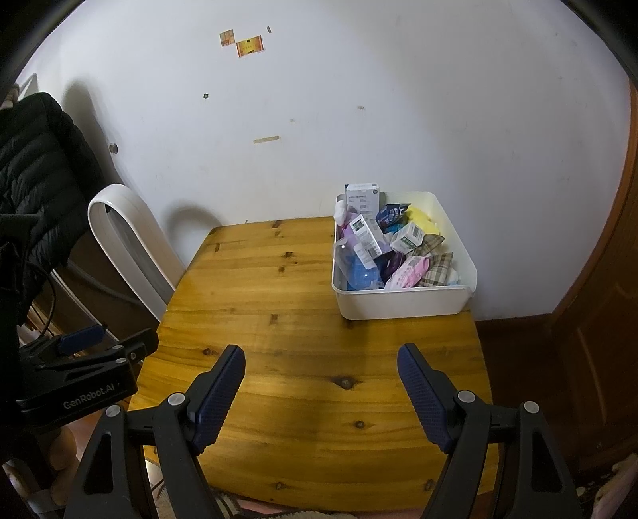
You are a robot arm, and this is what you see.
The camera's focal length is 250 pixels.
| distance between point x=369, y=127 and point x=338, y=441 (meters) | 0.62 |
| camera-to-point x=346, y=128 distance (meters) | 0.49 |
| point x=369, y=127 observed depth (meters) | 0.48 |
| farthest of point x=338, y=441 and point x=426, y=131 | point x=426, y=131 |
